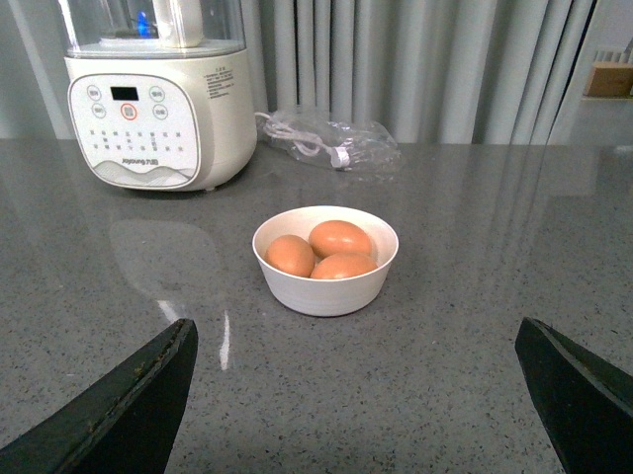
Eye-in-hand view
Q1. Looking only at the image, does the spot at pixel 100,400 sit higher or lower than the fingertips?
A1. lower

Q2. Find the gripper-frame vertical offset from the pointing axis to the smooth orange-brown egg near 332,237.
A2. down 97 mm

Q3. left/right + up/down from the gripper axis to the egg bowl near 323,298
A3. left 4 mm / down 108 mm

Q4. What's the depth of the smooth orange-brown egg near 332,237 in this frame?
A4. 339 mm

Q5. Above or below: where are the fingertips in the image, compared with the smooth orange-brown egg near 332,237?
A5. below

